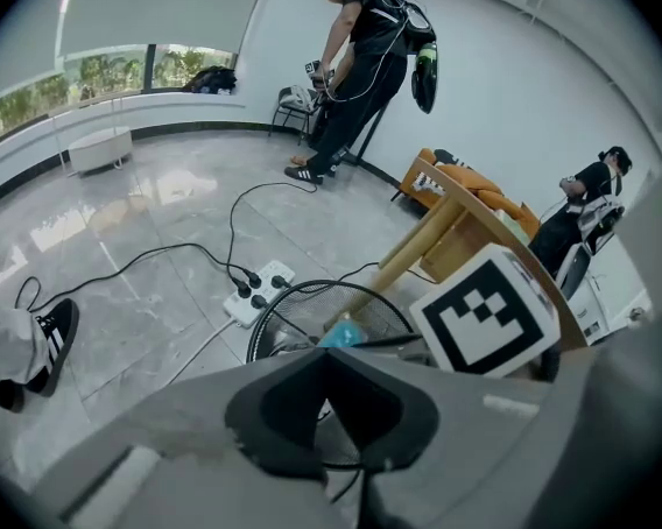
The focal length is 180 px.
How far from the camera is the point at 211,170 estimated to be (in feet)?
2.61

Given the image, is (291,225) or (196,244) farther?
(291,225)

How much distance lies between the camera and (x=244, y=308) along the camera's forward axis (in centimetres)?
39.3

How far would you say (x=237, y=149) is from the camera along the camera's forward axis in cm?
111.5

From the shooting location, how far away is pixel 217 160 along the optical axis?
902mm

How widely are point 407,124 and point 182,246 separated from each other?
220.9cm

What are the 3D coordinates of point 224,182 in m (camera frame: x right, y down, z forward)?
(-0.548, -0.425, 0.762)

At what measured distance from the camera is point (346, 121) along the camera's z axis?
2.655 ft

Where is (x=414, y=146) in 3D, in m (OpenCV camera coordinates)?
(0.913, -1.272, 1.578)

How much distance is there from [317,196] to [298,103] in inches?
60.60

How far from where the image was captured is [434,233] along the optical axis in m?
0.23

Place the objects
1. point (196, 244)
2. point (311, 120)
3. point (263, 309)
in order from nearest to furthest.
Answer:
point (263, 309) → point (196, 244) → point (311, 120)

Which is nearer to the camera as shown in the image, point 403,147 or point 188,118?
point 188,118

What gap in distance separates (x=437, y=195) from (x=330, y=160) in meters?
0.84

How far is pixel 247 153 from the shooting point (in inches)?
44.30

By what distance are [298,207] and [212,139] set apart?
1219 millimetres

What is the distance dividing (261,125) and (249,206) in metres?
1.85

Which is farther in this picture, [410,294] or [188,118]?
[188,118]

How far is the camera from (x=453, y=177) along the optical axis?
1.12 meters

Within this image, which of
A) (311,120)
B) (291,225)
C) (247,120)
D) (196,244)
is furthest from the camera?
(311,120)

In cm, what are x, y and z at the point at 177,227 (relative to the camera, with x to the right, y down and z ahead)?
(-53.8, -12.7, 48.5)

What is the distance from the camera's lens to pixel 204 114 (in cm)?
113.2

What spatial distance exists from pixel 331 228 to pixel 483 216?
690 mm
